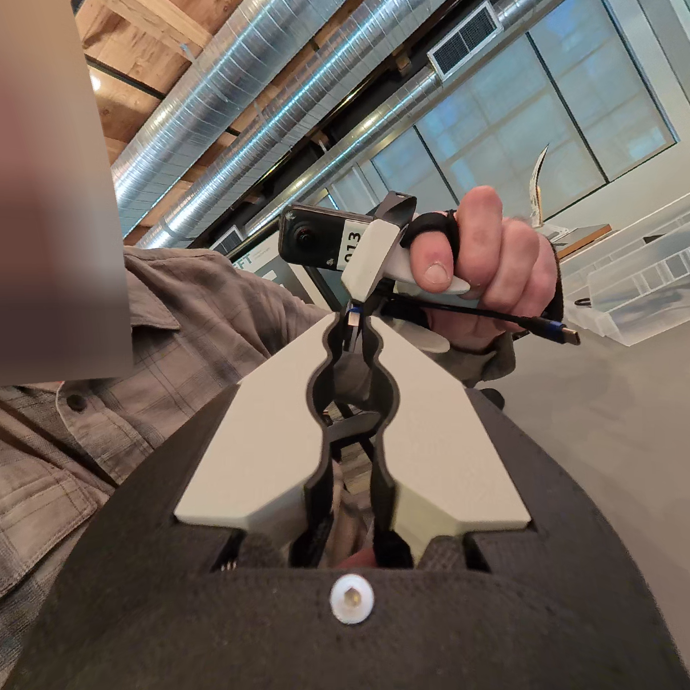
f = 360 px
Q: Let me know the depth of the surface at 536,530. (in centimeters)
A: 6.1
Q: Say the depth of the surface at 204,380. (in centimeters)
A: 35.4
Q: From this vantage point, how far off is the surface at 522,160? (in centimeters)
A: 459.0
Q: How far away from the viewer does the surface at 654,450 sit? (in centimeters)
A: 25.7
